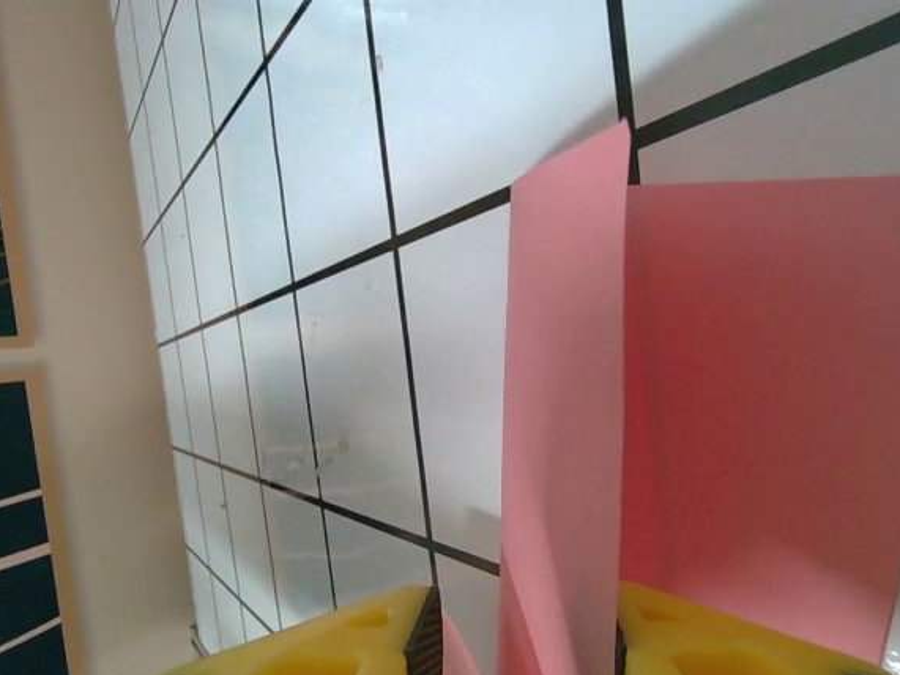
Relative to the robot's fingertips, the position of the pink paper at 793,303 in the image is higher.
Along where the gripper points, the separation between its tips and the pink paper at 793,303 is 2.8 centimetres.
